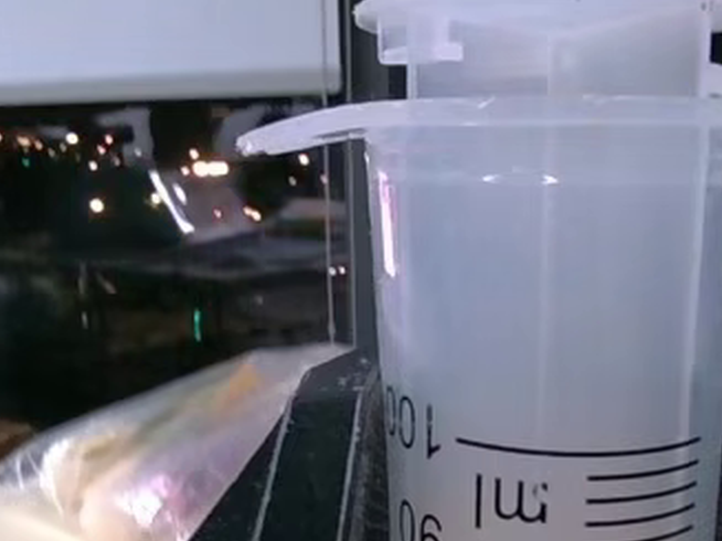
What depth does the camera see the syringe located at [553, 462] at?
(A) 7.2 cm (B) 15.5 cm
(A)

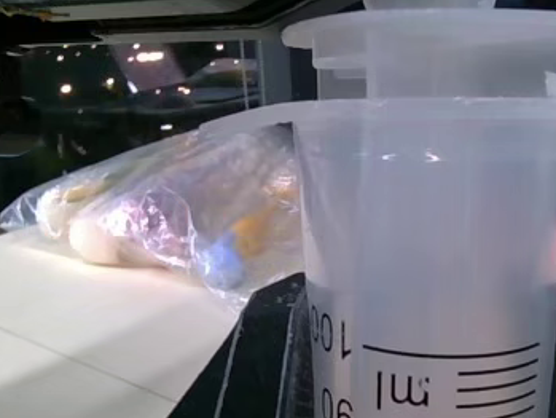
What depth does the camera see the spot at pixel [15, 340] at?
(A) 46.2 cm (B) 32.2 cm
(A)

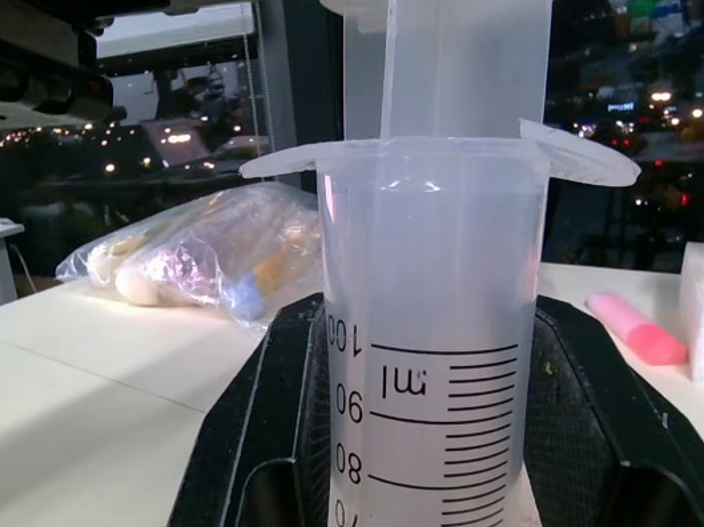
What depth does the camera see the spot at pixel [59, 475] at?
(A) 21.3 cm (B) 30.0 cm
(B)

